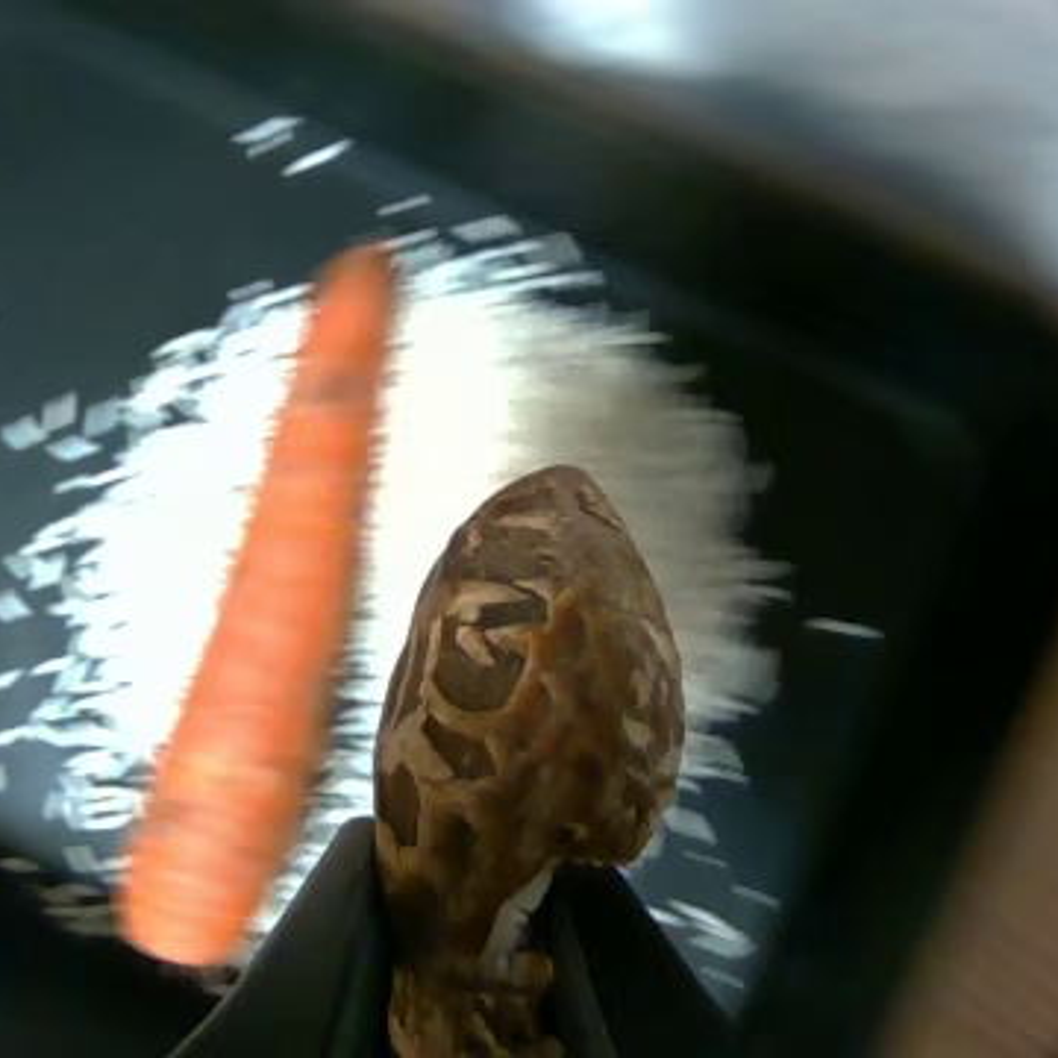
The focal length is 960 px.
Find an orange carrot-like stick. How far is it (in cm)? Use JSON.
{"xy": [216, 836], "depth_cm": 16.2}
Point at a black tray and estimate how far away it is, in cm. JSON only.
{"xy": [7, 163], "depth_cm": 19.5}
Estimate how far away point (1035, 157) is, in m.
0.186
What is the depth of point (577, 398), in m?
0.189
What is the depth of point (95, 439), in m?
0.192
